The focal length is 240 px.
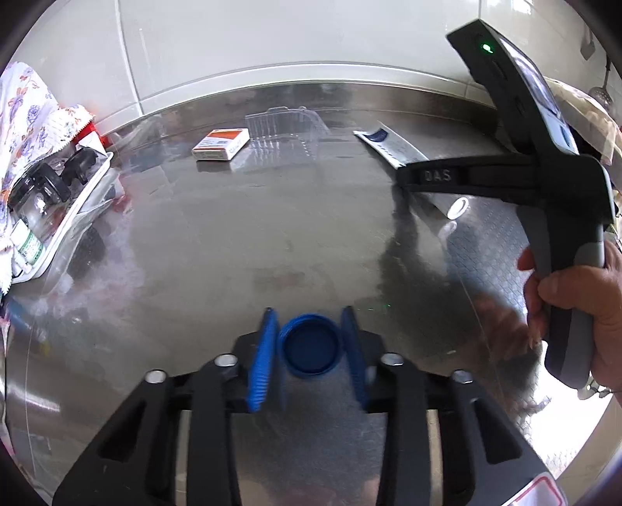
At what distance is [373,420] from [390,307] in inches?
2.51

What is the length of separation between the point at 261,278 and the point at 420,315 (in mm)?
98

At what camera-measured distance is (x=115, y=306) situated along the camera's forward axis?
130mm

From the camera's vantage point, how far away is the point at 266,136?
9.93 inches

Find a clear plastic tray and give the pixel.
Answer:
(286, 126)

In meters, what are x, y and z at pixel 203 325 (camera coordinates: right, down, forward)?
(-0.061, 0.040, 0.125)

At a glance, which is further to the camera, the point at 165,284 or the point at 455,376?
the point at 165,284

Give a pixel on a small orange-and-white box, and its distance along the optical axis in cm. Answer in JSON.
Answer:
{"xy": [221, 144], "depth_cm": 22.0}

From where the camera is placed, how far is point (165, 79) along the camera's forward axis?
9.20 inches

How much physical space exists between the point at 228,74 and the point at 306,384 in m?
0.377

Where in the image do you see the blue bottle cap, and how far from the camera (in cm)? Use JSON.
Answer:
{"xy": [310, 344], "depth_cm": 11.0}

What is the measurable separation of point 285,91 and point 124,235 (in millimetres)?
286

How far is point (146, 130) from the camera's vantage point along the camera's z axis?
286 mm

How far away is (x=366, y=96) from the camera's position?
30.7cm

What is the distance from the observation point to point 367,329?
0.402 ft

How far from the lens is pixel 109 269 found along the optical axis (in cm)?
15.0

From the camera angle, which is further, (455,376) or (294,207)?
(294,207)

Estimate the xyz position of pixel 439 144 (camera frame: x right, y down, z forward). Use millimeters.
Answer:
(174, -149, 260)

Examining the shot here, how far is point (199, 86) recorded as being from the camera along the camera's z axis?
261mm

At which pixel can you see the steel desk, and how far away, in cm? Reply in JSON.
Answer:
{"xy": [233, 241], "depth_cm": 16.3}

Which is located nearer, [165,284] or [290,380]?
[290,380]
